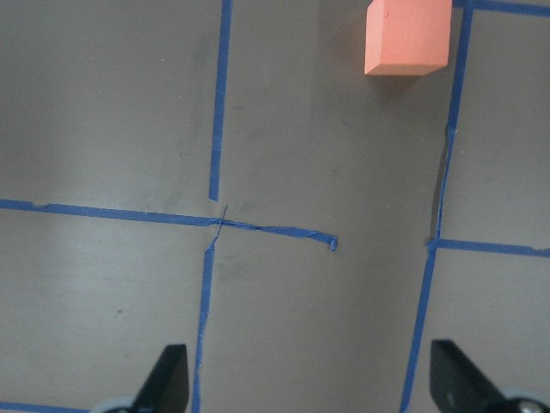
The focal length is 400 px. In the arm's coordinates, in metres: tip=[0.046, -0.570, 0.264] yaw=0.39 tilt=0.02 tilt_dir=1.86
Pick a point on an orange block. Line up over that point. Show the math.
Orange block: at (407, 30)
Going straight down, the gripper lands at: (288, 236)
Error right in the picture ≈ 0.104 m
Error up in the picture ≈ 0.187 m
Picture right, in the arm's axes = (cos(yaw), sin(yaw)) = (cos(0.39), sin(0.39)) = (0.925, 0.380)
Picture up, in the arm's axes = (-sin(yaw), cos(yaw)) = (-0.380, 0.925)
Move = error right · picture right + error up · picture up = 0.104 · (0.925, 0.380) + 0.187 · (-0.380, 0.925) = (0.025, 0.212) m
Goal = tip + move = (0.046, -0.570) + (0.025, 0.212) = (0.071, -0.358) m
Distance to move = √(0.025² + 0.212²) = 0.213 m
Lined up to begin with (within 0.02 m)? 0.213 ≥ 0.02, so no
